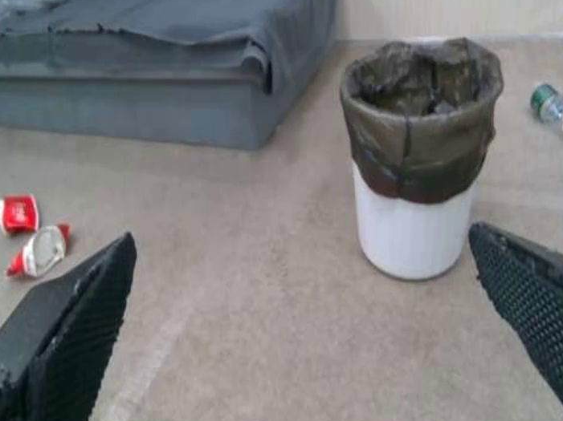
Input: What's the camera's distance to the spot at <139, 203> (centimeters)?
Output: About 102.5 cm
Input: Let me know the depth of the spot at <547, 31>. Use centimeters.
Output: About 145.3 cm
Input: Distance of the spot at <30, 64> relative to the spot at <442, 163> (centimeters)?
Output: About 140.7 cm
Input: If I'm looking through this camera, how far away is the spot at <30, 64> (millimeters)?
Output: About 1359 mm
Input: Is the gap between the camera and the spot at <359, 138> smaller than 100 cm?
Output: Yep
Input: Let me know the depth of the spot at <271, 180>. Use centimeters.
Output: About 102.4 cm
